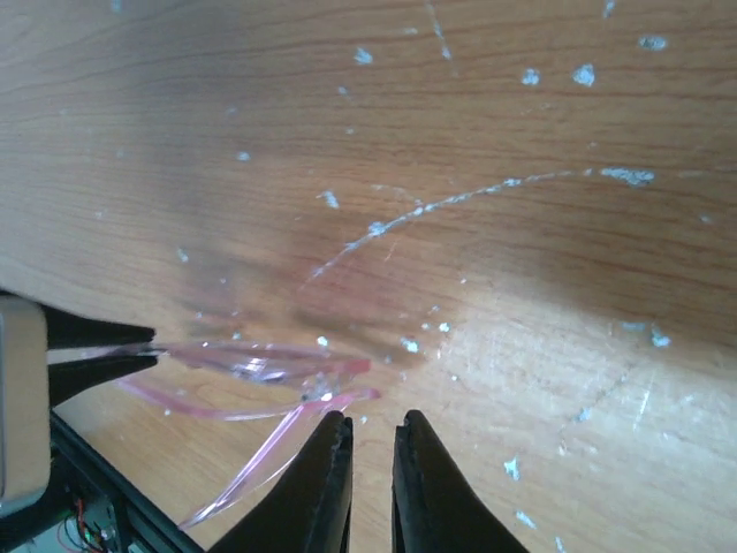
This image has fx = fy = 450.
Looking through the camera, pixel 578,356 is about 4.6 in away.
The photo places pixel 276,489 at a depth of 2.4 in.
Checking pixel 16,82 against pixel 227,236, the farther from the camera turns out to be pixel 16,82.
Depth-wise, of pixel 561,525 and pixel 442,471, the nearer is pixel 442,471.
The camera is separated from pixel 400,45 by 5.0 in.
The estimated distance from pixel 400,45 to pixel 561,525 is 5.8 in.
